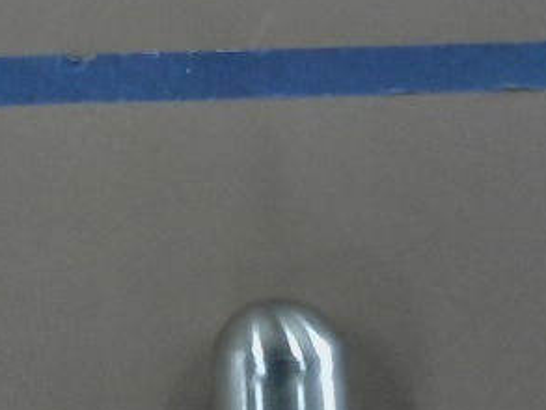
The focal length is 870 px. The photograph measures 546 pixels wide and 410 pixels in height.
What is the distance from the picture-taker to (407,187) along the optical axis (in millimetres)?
171

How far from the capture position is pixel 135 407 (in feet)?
0.56

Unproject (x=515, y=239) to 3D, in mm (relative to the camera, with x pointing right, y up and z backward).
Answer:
(48, -7, -172)

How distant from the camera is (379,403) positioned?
0.563 feet

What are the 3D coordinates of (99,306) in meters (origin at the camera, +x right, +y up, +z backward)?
(-0.034, -0.019, -0.170)

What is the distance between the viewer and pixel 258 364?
0.17 m

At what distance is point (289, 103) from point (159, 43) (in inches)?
1.12

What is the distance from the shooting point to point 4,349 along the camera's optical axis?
0.558 feet

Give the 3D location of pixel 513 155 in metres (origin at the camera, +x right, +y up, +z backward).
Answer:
(0.048, 0.010, -0.172)

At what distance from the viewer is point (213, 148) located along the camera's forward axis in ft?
0.56

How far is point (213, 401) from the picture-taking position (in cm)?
17.1

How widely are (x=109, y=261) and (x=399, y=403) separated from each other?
0.06 meters

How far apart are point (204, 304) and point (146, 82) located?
1.77 inches

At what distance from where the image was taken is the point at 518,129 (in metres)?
0.17

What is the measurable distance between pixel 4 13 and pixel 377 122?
7.7cm

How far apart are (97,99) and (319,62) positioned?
44 millimetres

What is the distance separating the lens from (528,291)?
0.565ft

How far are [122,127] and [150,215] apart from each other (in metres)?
0.02
